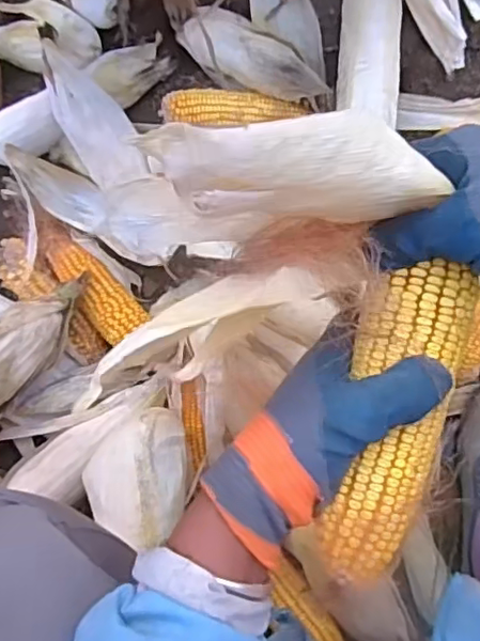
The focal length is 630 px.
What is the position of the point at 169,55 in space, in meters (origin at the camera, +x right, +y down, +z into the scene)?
(-0.080, -0.299, 0.695)

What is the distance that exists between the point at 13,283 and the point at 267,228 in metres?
0.446

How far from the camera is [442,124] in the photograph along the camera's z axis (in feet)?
2.163

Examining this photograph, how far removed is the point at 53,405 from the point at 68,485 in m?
0.086

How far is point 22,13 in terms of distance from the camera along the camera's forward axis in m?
0.695

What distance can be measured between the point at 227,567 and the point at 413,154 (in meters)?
0.218

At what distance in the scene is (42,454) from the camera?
2.167 ft

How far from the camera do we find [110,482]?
0.587 meters

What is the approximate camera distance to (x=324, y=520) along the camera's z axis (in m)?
0.335

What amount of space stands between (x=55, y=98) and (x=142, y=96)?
0.353ft

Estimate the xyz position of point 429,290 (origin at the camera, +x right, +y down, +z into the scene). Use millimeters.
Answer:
(98, -16, 325)

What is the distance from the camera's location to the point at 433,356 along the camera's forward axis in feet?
1.061

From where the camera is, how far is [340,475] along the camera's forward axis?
31.8 cm

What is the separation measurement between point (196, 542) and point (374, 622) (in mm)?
373

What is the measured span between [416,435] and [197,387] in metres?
0.368

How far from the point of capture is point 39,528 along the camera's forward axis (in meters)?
0.366

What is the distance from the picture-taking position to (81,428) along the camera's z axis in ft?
2.150

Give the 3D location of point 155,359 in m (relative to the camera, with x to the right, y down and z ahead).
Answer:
(-0.092, 0.042, 0.680)
